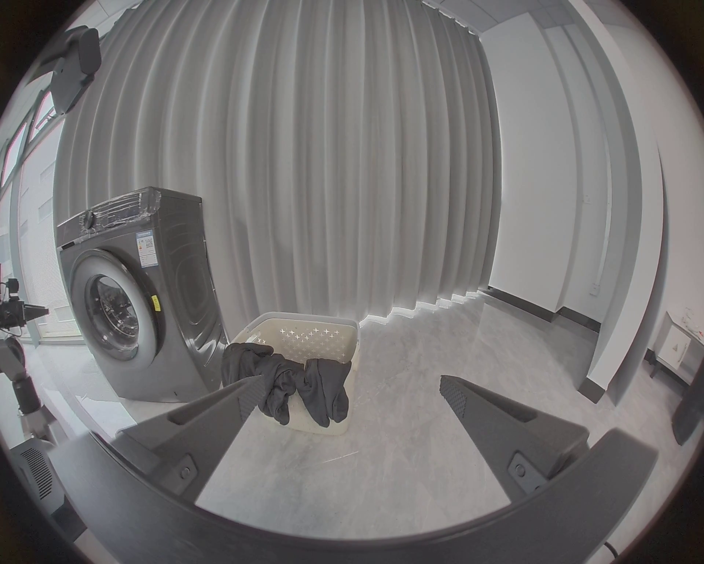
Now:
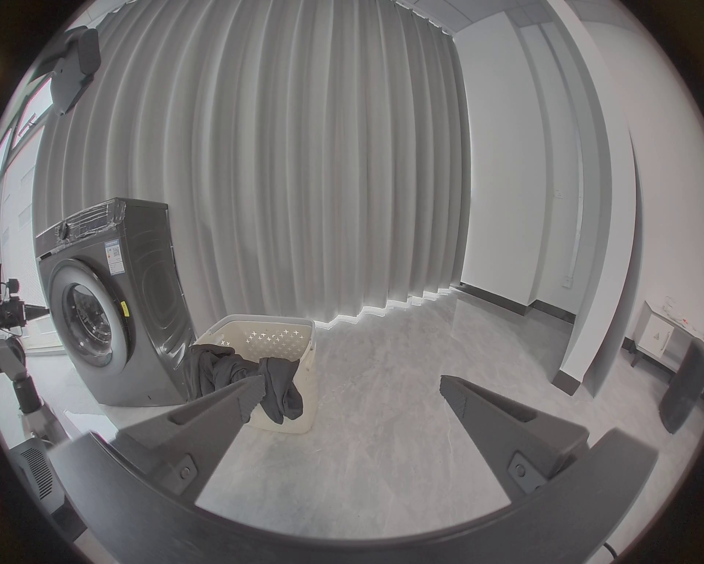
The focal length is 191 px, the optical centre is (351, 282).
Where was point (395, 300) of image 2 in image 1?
[424, 302]
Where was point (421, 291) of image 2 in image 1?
[450, 294]
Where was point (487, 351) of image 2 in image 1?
[517, 357]
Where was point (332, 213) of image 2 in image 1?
[367, 212]
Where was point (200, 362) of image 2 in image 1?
[241, 362]
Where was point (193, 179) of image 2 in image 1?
[227, 173]
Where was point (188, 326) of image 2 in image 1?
[218, 322]
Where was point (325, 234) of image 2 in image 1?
[360, 233]
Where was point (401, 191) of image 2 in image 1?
[435, 192]
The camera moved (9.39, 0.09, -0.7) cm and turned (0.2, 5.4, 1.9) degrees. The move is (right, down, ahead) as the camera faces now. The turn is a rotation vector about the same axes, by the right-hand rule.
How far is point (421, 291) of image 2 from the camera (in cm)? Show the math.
In image 1: (450, 294)
Lens distortion: small
Corrected for the turn = (450, 294) rotated by (-0.2, -5.4, -1.9) degrees = (429, 291)
Shift in x = 429 − 421 = 8 px, too small to triangulate
Depth by eye ≈ 159.3 cm
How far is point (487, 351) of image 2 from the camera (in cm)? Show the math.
In image 1: (517, 357)
Lens distortion: too large to triangulate
Depth by eye ≈ 93.2 cm
